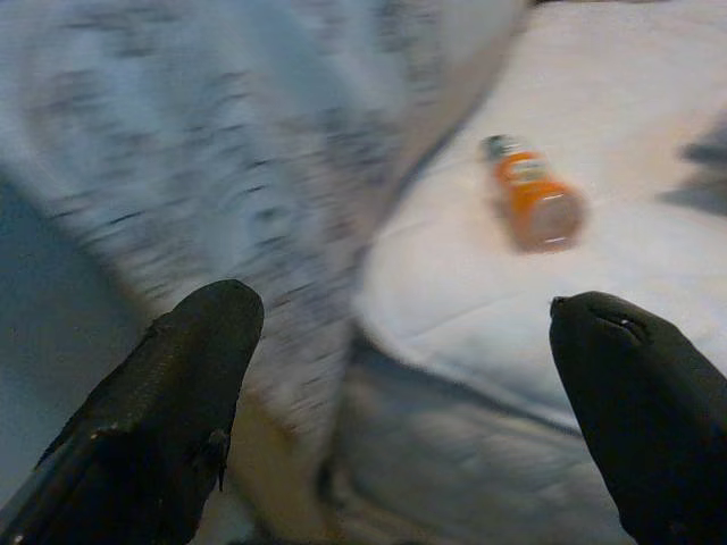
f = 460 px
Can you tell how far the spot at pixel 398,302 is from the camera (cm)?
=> 35.1 cm
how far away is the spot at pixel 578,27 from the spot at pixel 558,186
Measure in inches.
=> 24.2 in
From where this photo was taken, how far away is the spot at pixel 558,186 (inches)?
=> 14.2 in
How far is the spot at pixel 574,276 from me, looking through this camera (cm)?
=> 34.7 cm
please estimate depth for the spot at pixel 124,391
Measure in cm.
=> 6.3 cm
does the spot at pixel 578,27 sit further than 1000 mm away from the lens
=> no
